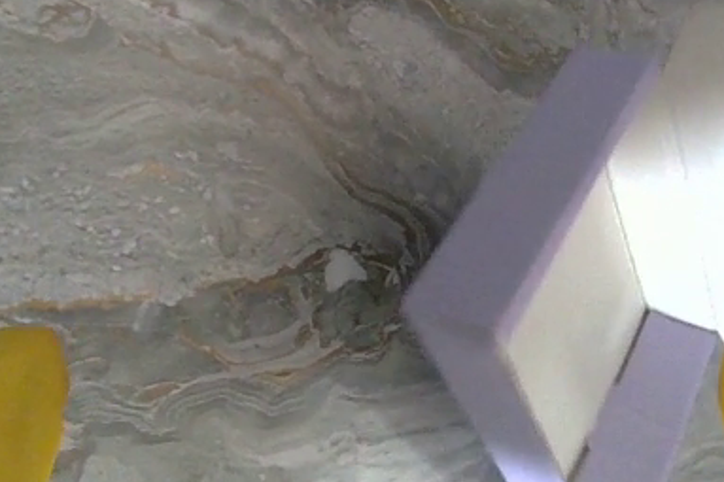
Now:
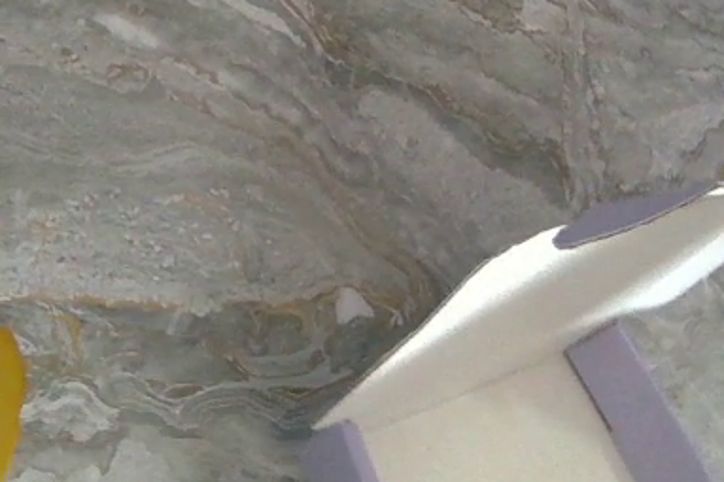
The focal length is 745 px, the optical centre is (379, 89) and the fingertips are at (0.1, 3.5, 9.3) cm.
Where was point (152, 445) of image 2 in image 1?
[124, 457]
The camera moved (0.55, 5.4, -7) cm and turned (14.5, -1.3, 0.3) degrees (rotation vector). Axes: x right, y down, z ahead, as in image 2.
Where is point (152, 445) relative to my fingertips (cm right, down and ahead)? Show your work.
Same point in image 1: (124, 457)
Lens distortion: small
With the camera's turn undone = (124, 457) rotated by (-14.5, 1.3, -0.3) degrees = (101, 729)
Parallax in y = 729 - 445 = 284 px
Pixels from centre = 729 - 89 = 640 px
Depth = (focal length × move down - pixels from centre × move ahead) / parallax = (745 × 5.4 - 640 × (-7)) / 284 = (4023 - (-4480)) / 284 = 8503 / 284 = 29.9 cm
Right of the camera = (x - centre x) × depth / focal length = (152 - 379) × 29.9 / 745 = -9.1 cm
Down from the camera = (y - centre y) × depth / focal length = (445 - 89) × 29.9 / 745 = 14.3 cm
Offset = (right, down, depth) - fingertips = (-9.1, 14.3, 29.9) - (0.1, 3.5, 9.3) = (-9.2, 10.8, 20.6) cm
Would the fingertips close on that exact spot? no
